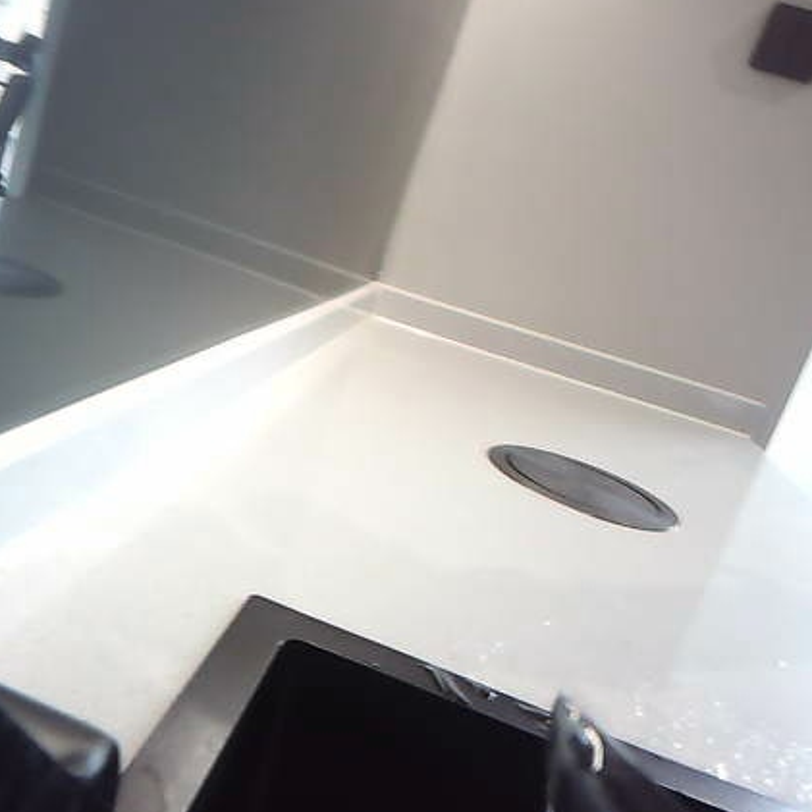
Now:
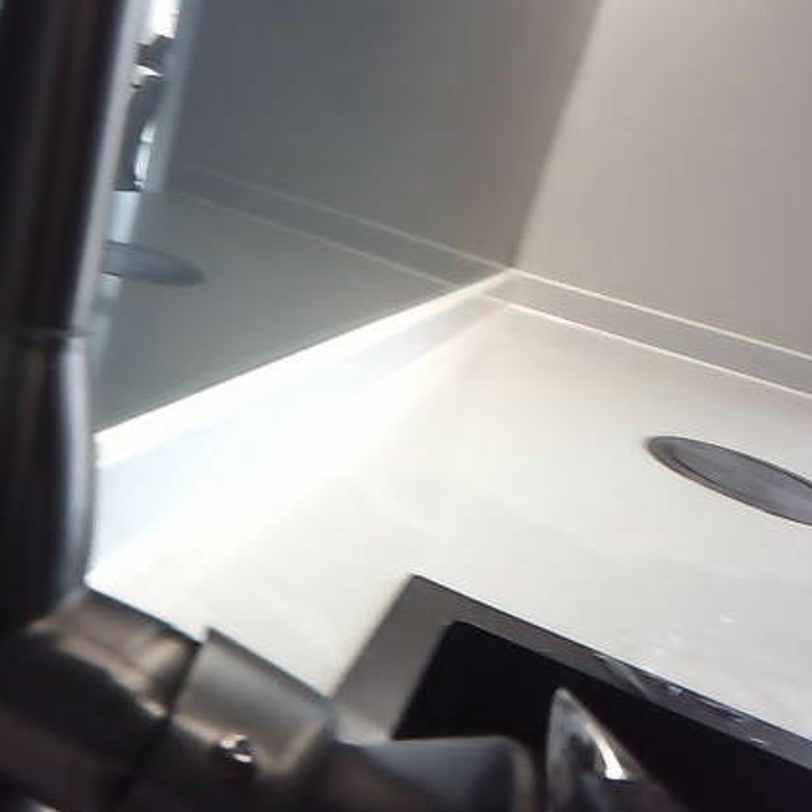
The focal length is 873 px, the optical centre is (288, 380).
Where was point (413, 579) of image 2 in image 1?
[251, 599]
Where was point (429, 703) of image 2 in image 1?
[260, 722]
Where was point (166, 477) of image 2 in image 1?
[3, 504]
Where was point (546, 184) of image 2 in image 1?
[409, 200]
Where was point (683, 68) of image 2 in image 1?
[534, 96]
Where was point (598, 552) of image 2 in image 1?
[436, 564]
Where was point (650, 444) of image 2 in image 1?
[492, 454]
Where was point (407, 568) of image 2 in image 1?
[248, 588]
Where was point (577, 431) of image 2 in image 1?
[428, 443]
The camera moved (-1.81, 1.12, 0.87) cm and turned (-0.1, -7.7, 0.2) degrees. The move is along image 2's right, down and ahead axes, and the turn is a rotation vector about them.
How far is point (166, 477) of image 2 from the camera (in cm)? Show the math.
Match in image 1: (3, 504)
Lens distortion: small
Corrected for the turn = (3, 504) rotated by (0.1, 7.7, -0.2) degrees = (129, 499)
Parallax in x = 129 - 166 = -37 px
Pixels from centre = 129 - 288 = -159 px
Depth = (focal length * move right - pixels from centre * move ahead) / parallax = (873 * (-1.81) - (-159) * 0.87) / (-37) = (-1580.13 - (-138.33)) / (-37) = -1441.8 / (-37) = 39.0 cm
